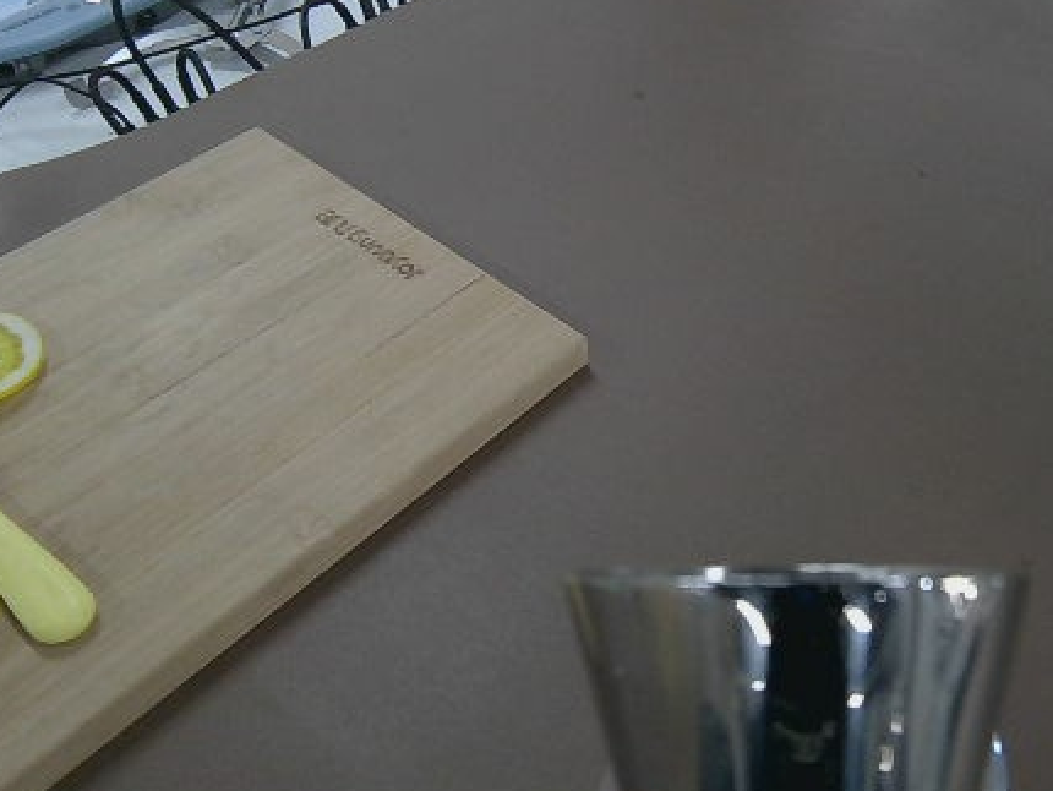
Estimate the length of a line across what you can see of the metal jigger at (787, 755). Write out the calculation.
Real span ~ 4.4 cm
Edge pixels: (613, 755), (988, 755)
Span in pixels = 988 - 613 = 375 px
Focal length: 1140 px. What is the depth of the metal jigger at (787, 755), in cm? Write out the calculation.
Depth = focal length * real span / span in pixels = 1140 * 4.4 / 375 = 13.4 cm
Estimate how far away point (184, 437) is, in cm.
45.5
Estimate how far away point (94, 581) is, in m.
0.407
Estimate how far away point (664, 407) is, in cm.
49.7
